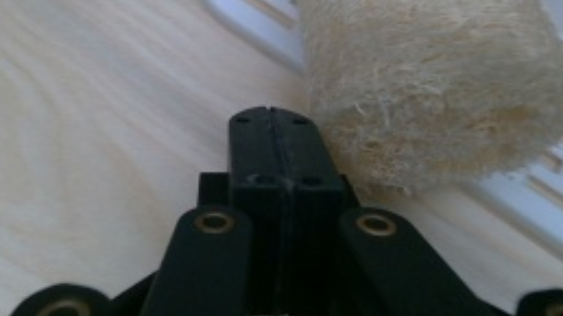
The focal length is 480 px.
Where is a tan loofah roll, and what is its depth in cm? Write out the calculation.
Pixel: (422, 14)
Edges: (301, 25), (540, 2)
Span in the image = √((540 − 301)² + (25 − 2)²) = 240 px
True span ≈ 4.7 cm
Distance = focal length × true span ÷ span in the image = 480 × 4.7 ÷ 240 = 9.4 cm
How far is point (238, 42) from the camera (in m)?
0.14
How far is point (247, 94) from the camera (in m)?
0.13
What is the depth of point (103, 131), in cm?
12.8
